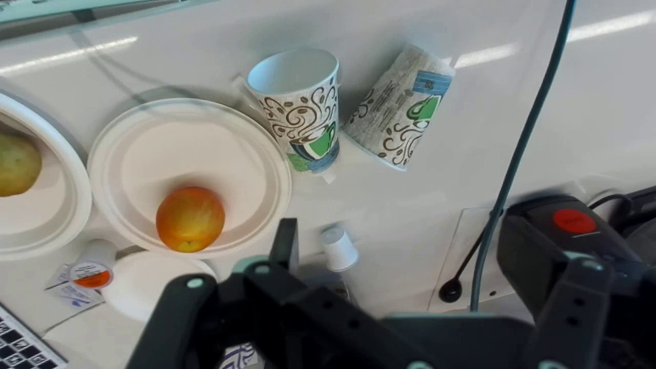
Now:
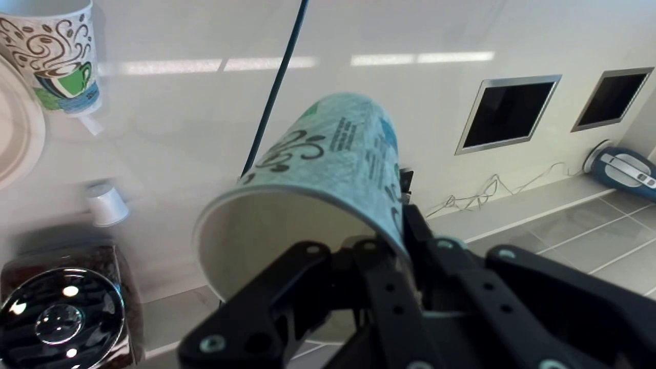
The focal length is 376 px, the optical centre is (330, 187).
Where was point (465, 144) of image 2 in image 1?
out of view
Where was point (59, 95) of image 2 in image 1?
[309, 158]
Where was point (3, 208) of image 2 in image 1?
[258, 255]
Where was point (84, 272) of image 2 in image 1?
hidden
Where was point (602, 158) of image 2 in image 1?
out of view
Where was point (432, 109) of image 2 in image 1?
out of view
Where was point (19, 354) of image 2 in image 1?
out of view
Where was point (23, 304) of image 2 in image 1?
hidden
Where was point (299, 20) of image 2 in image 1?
[565, 19]
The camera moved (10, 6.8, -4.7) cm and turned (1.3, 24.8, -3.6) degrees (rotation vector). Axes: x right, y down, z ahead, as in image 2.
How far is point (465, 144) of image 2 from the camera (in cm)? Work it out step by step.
Match in image 1: out of view, so can't triangulate
Depth ≈ 90.3 cm
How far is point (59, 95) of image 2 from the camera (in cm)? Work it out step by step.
Match in image 1: (309, 158)
Lens distortion: small
Without the rotation = (309, 158) rotated by (-1.3, -24.8, 3.6) degrees = (132, 156)
Shift in x = 132 - 59 = 73 px
Pixels from centre = 132 - 330 = -198 px
Depth = (focal length · move right - pixels from centre · move ahead) / shift = (376 · 10 - (-198) · (-4.7)) / 73 = (3760 - 930.6) / 73 = 2829.4 / 73 = 38.8 cm
